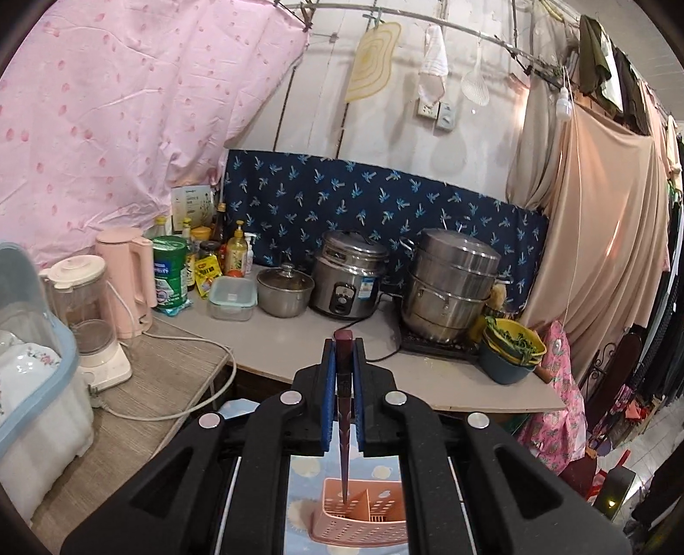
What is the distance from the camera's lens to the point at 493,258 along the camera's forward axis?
0.69 meters

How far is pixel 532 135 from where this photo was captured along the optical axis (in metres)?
0.85

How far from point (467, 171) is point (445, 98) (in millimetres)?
362

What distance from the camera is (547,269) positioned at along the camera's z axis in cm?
88.7

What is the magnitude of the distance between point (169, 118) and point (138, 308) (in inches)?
22.93

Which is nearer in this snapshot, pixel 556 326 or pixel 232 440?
pixel 232 440

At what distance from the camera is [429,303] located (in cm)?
75.2

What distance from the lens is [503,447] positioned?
4.9cm

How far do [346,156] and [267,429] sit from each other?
1152mm

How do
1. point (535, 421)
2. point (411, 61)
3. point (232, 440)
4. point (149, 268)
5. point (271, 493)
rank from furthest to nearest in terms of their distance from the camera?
point (411, 61)
point (535, 421)
point (149, 268)
point (232, 440)
point (271, 493)

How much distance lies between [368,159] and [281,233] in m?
0.50

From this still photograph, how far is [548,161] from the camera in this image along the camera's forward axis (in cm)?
83.0

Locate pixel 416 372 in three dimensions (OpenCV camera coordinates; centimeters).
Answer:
(21.1, 26.8, 70.0)

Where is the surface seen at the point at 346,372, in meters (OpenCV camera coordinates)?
(0.002, 0.044, 0.119)

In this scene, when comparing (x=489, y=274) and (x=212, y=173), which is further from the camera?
(x=212, y=173)

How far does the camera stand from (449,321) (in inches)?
29.35

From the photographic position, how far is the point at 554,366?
2.500ft

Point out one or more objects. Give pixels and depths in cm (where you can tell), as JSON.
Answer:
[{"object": "dark red chopstick", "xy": [344, 429]}, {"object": "pink slotted utensil holder", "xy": [365, 522]}, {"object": "pink kettle", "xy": [126, 277], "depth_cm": 44.0}, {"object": "blender", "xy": [89, 316]}, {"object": "dish box", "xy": [31, 355]}]
